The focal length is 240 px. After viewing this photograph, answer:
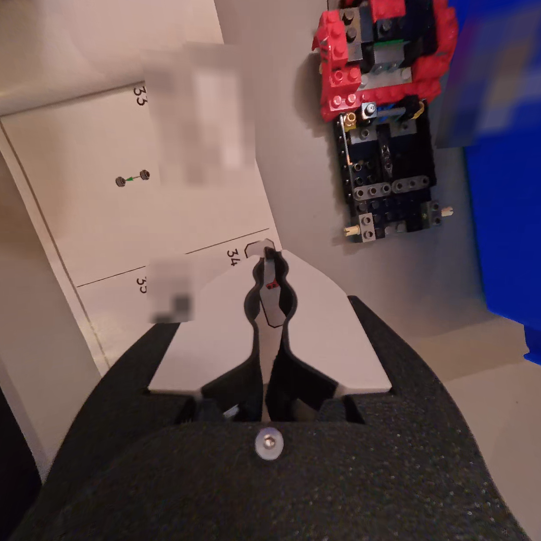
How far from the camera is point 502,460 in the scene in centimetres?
18.2

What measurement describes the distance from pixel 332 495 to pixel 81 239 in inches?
6.42

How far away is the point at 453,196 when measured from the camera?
15.7 centimetres

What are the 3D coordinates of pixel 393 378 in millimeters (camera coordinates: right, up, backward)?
(33, -29, -65)

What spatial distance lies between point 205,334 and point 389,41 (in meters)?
0.163

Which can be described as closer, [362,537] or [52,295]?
[362,537]

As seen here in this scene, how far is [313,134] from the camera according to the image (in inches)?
5.75

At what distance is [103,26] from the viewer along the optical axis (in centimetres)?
12.1

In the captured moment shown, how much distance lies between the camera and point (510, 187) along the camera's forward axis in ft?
0.412

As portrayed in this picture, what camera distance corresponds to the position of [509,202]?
12.8 cm

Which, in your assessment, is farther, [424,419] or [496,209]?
[496,209]

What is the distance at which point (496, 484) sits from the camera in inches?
7.24

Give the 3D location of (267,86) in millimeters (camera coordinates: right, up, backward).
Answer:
(-1, 105, -141)

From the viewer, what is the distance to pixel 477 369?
17.2cm

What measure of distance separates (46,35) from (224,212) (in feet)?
0.374

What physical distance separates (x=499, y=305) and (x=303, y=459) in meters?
0.169

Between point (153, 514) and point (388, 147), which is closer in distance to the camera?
point (153, 514)

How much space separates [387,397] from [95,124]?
0.596 feet

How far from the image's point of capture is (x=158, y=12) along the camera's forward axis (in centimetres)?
12.3

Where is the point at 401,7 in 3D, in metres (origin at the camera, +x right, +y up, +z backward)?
(0.062, 0.125, -0.118)

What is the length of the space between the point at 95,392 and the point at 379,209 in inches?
6.03
